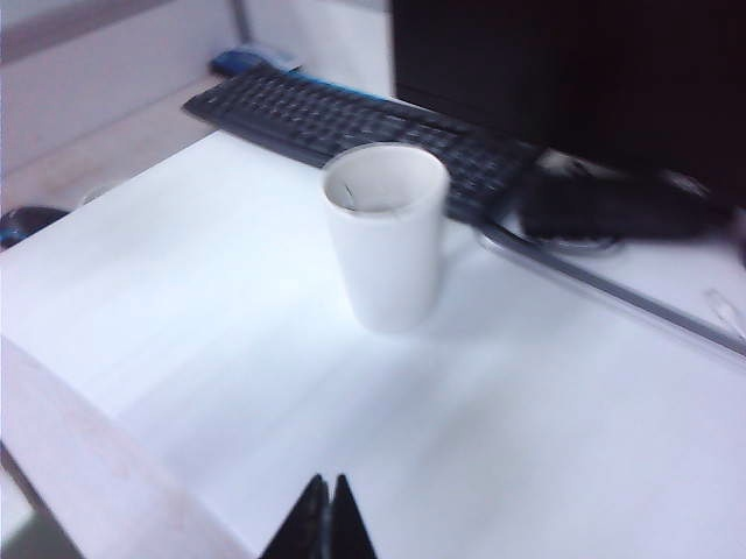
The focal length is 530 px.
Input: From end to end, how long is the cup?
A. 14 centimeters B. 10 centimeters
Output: A
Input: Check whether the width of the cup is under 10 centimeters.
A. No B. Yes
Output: B
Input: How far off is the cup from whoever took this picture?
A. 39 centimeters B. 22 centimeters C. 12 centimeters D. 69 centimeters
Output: A
